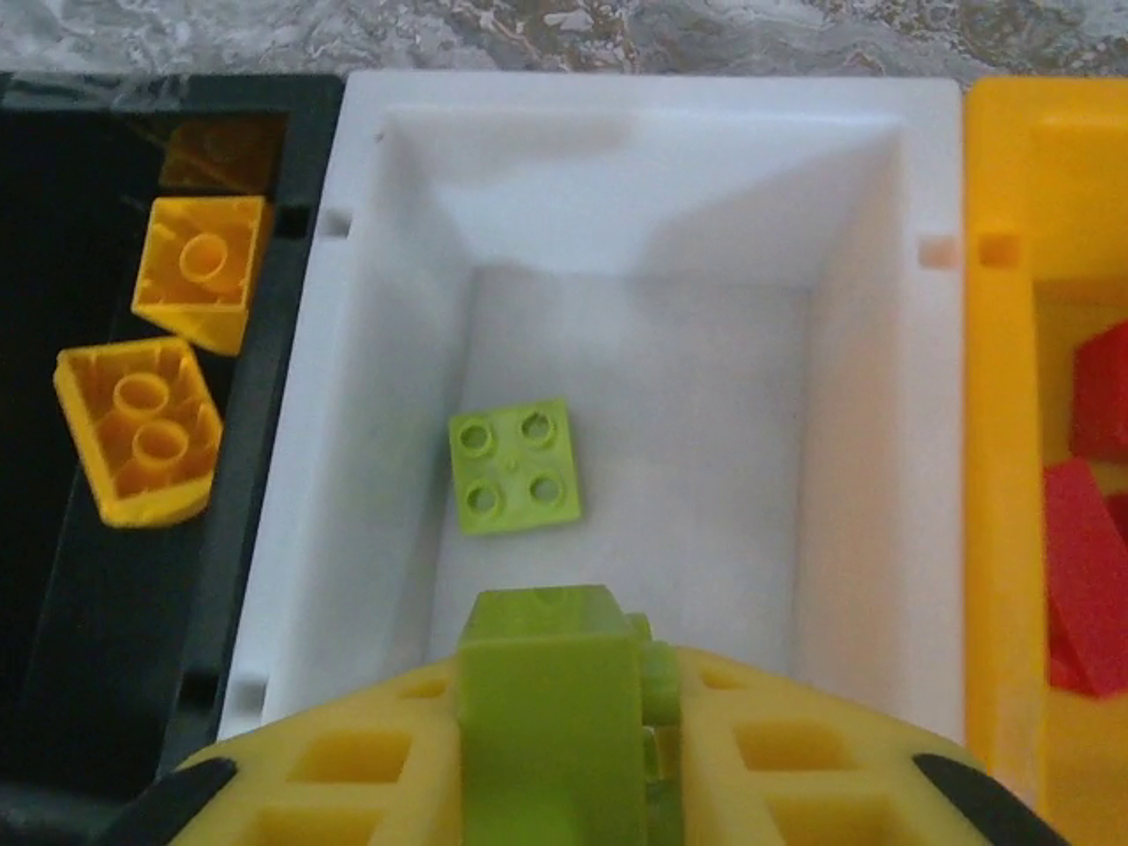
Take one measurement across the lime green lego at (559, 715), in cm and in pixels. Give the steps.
Physical size ≈ 2.4 cm
Opposite edges: (457, 715), (677, 715)
Size in pixels = 677 - 457 = 220 px
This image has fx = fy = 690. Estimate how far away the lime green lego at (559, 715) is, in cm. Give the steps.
Distance from the camera = focal length * physical size / size in pixels = 690 * 2.4 / 220 = 7.5 cm
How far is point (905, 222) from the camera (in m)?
0.121
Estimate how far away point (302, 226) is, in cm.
13.5
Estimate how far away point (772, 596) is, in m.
0.183
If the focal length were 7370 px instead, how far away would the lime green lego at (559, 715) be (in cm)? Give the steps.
Distance from the camera = focal length * physical size / size in pixels = 7370 * 2.4 / 220 = 80.4 cm
